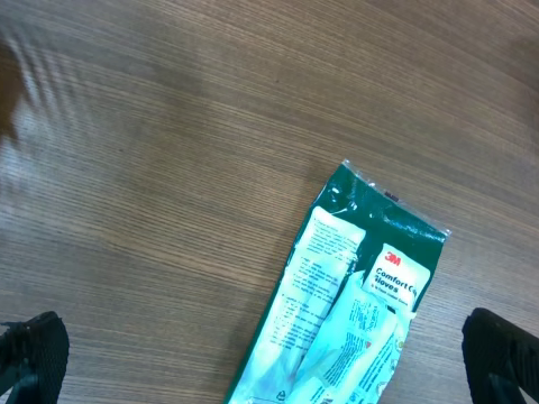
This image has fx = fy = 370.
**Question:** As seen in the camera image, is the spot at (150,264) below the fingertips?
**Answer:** no

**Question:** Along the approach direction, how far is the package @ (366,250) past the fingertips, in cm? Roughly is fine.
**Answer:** 19 centimetres

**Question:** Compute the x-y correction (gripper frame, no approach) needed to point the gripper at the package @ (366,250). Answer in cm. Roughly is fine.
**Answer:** right 8 centimetres; down 10 centimetres

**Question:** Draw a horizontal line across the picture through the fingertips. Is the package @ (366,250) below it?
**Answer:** no

